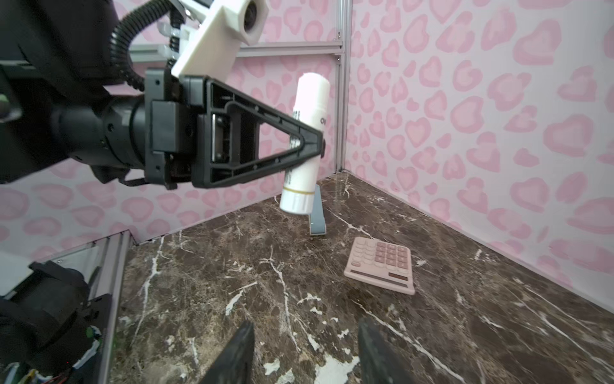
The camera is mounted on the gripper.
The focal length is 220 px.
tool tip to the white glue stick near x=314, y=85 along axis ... 99 mm
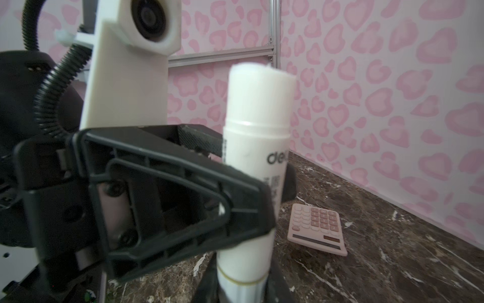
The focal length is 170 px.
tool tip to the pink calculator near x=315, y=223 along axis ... 240 mm
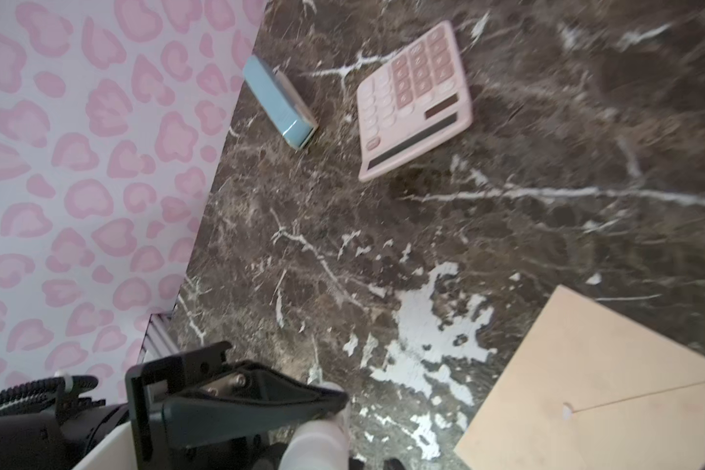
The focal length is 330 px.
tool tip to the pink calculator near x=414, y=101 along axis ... 313 mm
